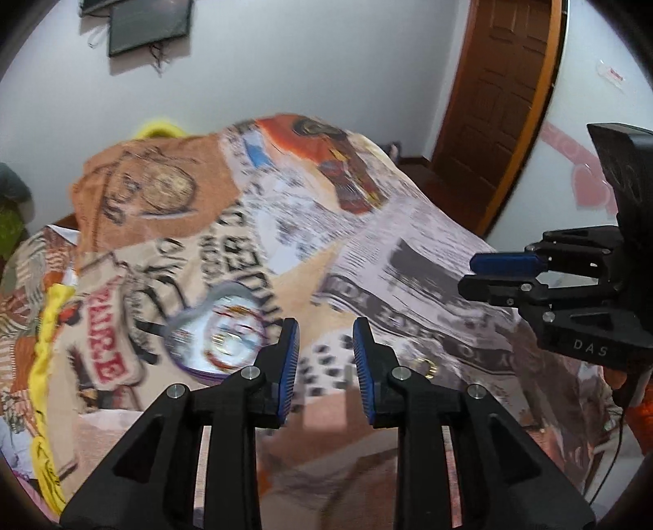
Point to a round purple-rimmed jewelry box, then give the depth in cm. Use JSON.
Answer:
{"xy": [222, 340], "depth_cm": 19.9}

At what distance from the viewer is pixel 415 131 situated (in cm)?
178.8

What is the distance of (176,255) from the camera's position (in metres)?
0.319

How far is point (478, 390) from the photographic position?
0.202 ft

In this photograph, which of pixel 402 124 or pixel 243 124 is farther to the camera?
pixel 402 124

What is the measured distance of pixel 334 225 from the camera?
32.1cm

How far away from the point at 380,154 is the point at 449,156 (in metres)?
1.563

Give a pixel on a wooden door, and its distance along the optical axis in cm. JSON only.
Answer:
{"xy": [497, 102], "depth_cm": 119.1}

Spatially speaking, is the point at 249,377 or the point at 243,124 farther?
the point at 243,124

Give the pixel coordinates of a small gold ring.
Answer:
[424,365]

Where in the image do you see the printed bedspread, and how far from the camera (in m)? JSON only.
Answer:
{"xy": [286, 228], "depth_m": 0.326}

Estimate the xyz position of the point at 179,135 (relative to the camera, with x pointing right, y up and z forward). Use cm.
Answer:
(-74.4, 63.8, 98.5)

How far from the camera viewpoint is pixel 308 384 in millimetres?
169

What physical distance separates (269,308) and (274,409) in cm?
18.7

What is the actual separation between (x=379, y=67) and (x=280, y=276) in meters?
1.636

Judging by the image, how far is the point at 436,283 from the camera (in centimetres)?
27.2

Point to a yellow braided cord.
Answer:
[46,327]

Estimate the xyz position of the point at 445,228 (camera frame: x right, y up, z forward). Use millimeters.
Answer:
(180, 52, 351)

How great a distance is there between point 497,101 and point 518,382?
1.930 metres

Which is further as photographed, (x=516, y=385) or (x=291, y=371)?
(x=516, y=385)

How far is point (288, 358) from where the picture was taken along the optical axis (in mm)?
91

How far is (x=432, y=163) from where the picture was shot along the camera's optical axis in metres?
1.960
